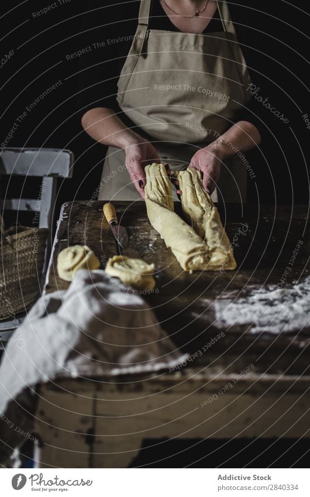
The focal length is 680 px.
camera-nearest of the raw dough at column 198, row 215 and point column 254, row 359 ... point column 254, row 359
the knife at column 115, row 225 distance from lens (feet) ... 6.3
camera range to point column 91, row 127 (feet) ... 7.7
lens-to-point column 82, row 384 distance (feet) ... 4.8
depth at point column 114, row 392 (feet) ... 4.8
